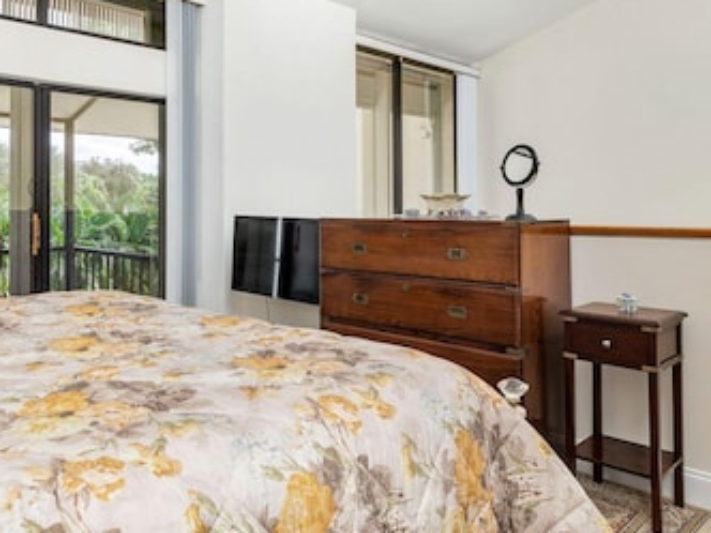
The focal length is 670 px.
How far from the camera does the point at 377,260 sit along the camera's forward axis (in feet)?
10.4

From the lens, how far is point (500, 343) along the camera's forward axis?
9.31ft

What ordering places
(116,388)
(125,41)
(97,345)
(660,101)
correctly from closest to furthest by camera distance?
(116,388)
(97,345)
(125,41)
(660,101)

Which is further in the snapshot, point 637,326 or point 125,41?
point 125,41

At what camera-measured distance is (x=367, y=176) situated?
15.6ft

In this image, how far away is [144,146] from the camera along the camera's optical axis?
139 inches

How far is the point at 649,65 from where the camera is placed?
3966 millimetres

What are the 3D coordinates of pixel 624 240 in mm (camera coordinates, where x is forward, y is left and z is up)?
(3151, -1126, 128)

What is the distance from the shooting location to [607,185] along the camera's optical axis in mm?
4131

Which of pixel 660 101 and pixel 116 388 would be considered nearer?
pixel 116 388

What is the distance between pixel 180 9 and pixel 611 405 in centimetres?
285

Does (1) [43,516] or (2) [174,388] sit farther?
(2) [174,388]

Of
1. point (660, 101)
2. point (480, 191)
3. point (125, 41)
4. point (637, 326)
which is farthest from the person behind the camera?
point (480, 191)

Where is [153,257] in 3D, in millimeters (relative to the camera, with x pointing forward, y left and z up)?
(3597, 1133, 46)

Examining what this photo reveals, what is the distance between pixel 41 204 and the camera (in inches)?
121

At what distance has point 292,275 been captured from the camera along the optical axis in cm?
346

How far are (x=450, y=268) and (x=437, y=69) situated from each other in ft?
8.45

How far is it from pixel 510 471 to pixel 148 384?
2.69 ft

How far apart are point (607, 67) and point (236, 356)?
344 centimetres

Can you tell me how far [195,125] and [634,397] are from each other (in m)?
2.45

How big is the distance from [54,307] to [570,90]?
11.4ft

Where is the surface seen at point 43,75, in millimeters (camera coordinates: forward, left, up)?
(2976, 1518, 928)

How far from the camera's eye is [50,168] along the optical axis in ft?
10.2
